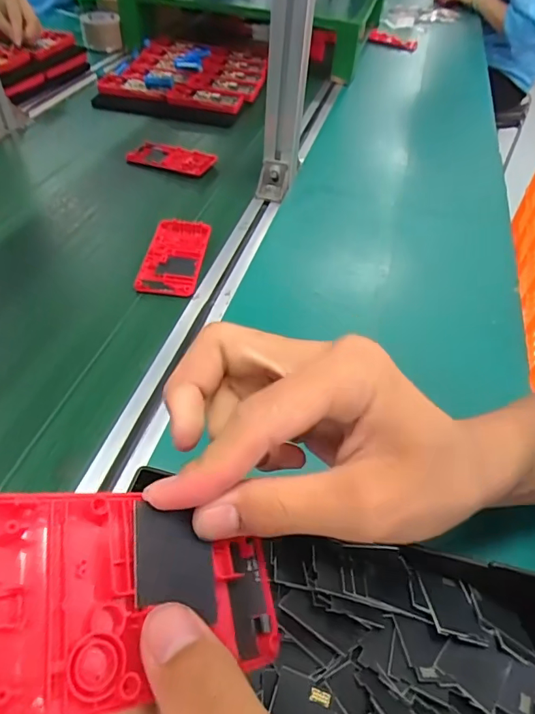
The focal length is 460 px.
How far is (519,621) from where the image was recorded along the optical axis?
0.28m

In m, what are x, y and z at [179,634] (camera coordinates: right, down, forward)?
(-0.026, 0.082, 0.135)

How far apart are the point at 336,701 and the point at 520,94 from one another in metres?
1.96

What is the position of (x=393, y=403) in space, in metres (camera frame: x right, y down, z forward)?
(0.047, 0.017, 0.170)

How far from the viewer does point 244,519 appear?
0.540 ft

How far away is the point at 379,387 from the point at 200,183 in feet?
1.80

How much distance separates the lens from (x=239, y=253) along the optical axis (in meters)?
0.54

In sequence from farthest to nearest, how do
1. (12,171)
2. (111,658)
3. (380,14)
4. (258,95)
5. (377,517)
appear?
(380,14)
(258,95)
(12,171)
(377,517)
(111,658)

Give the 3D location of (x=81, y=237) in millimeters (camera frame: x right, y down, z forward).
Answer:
(-252, -162, 620)

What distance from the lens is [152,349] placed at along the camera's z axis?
0.43 m

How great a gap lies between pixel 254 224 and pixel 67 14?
941 millimetres

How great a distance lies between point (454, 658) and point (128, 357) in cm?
33.0

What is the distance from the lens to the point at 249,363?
19.5 cm

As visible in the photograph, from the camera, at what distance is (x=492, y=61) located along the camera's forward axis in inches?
60.39

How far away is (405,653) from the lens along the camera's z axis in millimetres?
241

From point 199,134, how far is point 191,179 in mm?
176

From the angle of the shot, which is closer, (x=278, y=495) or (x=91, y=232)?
(x=278, y=495)

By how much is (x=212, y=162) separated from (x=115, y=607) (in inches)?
25.08

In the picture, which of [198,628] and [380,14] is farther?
[380,14]

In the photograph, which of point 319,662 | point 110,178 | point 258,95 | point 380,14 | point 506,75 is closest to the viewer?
point 319,662

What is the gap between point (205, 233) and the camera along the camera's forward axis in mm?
541

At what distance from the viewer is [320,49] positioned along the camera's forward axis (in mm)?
1041

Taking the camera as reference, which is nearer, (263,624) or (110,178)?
(263,624)
